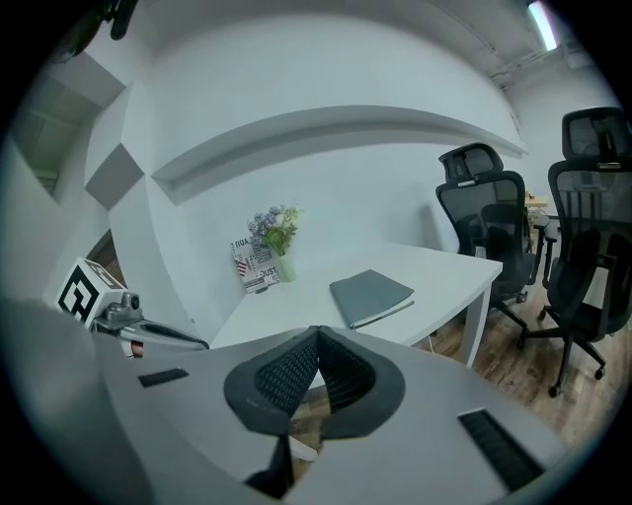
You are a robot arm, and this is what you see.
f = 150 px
Question: Which one's nearer, the spot at pixel (280, 286) or the spot at pixel (292, 260)?
Answer: the spot at pixel (280, 286)

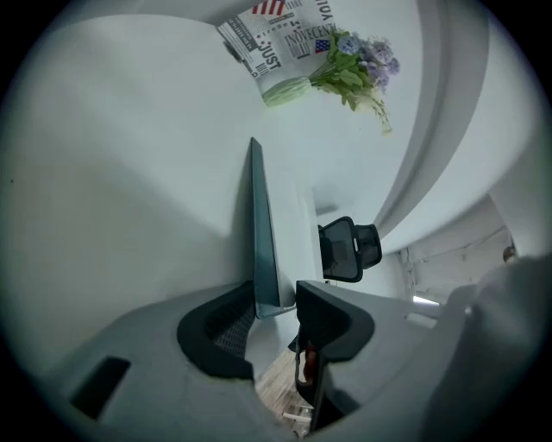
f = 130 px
Question: Which one's nearer, the spot at pixel (251, 248) or the spot at pixel (351, 266)?
Answer: the spot at pixel (251, 248)

